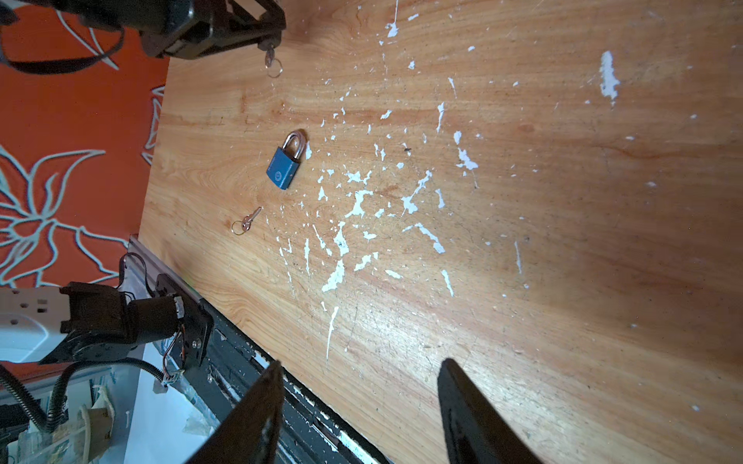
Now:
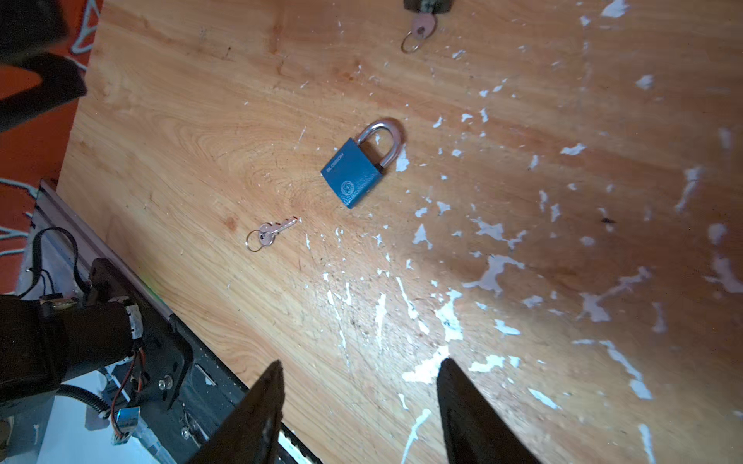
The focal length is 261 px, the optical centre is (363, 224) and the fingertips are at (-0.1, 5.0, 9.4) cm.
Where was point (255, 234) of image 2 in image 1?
[238, 223]
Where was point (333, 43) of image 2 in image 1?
[270, 96]
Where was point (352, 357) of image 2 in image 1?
[295, 287]
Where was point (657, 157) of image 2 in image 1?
[424, 104]
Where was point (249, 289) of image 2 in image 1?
[240, 263]
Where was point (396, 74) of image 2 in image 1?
[300, 102]
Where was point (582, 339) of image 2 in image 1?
[406, 227]
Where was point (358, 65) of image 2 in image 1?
[283, 104]
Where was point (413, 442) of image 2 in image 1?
[332, 333]
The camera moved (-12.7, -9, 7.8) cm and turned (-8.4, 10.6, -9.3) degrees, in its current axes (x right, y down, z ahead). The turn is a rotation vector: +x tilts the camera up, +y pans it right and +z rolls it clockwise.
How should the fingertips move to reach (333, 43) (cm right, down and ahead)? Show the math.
In image 1: (270, 96)
Lens distortion: small
With the camera's turn undone = (270, 96) rotated by (8.4, -10.6, 9.3) degrees = (229, 9)
Shift in x = 229 − 333 = -104 px
Pixels from centre = 229 − 363 = -134 px
Depth = (focal length × move right − pixels from centre × move ahead) ÷ shift = (261 × (-12.7) − (-134) × 7.8) ÷ (-104) = (-3314.7 − (-1045.2)) ÷ (-104) = -2269.5 ÷ (-104) = 21.8 cm
Right of the camera ≈ -2.5 cm
Down from the camera ≈ -14.2 cm
From the fingertips = (right, down, depth) − fingertips = (-2.5, -14.2, 21.8) − (-0.1, 5.0, 9.4) = (-2.4, -19.2, 12.4) cm
Is that point where the fingertips would close? no
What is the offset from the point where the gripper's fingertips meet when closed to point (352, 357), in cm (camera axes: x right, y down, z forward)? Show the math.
In image 1: (295, 287)
Lens distortion: small
With the camera's turn undone = (295, 287) rotated by (8.4, -10.6, 9.3) degrees = (236, 234)
Shift in y = 234 − 357 = -123 px
Pixels from centre = 234 − 224 = 10 px
Depth = (focal length × move down − pixels from centre × move ahead) ÷ shift = (261 × (-9) − 10 × 7.8) ÷ (-123) = (-2349 − 78) ÷ (-123) = -2427 ÷ (-123) = 19.7 cm
Right of the camera ≈ -0.8 cm
Down from the camera ≈ 9.5 cm
From the fingertips = (right, down, depth) − fingertips = (-0.8, 9.5, 19.7) − (-0.1, 5.0, 9.4) = (-0.7, 4.5, 10.3) cm
Is that point where the fingertips would close? no
